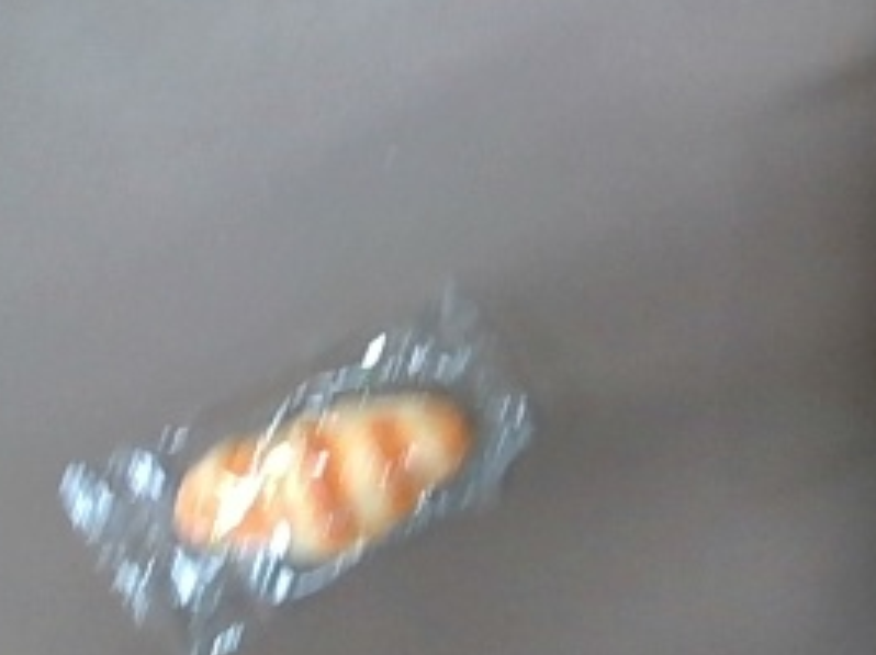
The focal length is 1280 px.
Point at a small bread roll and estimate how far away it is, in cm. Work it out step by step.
Pixel: (317, 488)
Endpoints: (178, 534), (468, 437)
Size in pixels = √((468 - 178)² + (534 - 437)²) = 306 px
Actual size ≈ 13.0 cm
Distance = focal length · actual size / size in pixels = 1280 · 13.0 / 306 = 54.4 cm
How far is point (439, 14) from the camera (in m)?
0.538
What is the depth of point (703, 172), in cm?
55.4
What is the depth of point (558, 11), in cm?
54.1
